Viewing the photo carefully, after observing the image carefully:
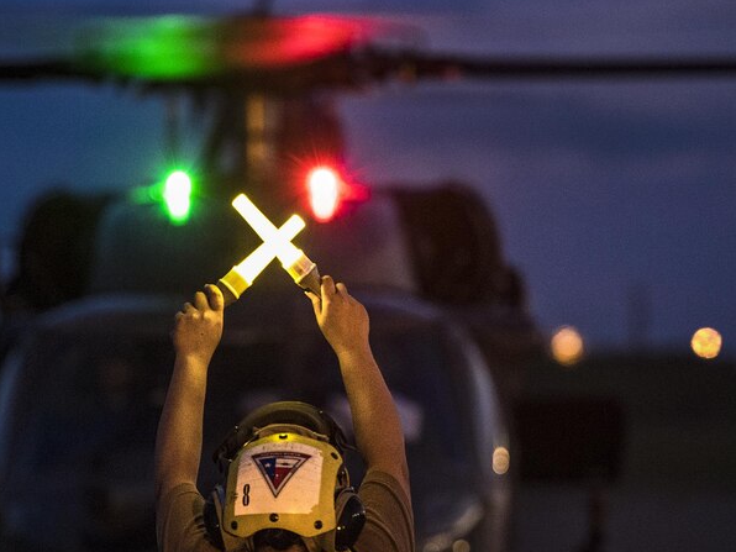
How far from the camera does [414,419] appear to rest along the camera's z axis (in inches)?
319

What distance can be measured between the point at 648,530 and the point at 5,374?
1695 centimetres

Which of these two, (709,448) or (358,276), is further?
(709,448)

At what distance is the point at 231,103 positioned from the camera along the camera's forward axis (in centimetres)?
1058

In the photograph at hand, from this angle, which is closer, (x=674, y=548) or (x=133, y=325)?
(x=133, y=325)

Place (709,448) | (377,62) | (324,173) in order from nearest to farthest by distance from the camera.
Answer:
1. (324,173)
2. (377,62)
3. (709,448)

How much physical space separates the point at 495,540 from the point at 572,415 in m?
1.17

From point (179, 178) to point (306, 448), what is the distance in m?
3.07

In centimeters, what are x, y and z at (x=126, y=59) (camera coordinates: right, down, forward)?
(-126, -113, 1012)

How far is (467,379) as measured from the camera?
8354mm

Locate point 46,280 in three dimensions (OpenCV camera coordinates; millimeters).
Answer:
(-1757, 27, 10550)

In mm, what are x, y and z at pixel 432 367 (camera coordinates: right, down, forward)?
(279, 394, 8380)

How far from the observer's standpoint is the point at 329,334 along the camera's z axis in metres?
4.58

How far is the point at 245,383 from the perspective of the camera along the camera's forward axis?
8294mm

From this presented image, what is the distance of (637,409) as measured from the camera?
72768 mm

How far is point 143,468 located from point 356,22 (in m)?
3.27

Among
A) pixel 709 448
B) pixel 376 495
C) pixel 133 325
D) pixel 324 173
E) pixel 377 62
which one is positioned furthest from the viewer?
pixel 709 448

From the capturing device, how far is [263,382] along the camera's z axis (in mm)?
8273

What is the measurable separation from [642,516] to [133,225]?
721 inches

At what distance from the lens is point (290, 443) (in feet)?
13.6

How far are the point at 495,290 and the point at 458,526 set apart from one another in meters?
2.99

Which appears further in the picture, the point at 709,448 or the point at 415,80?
the point at 709,448

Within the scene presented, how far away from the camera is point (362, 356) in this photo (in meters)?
4.63
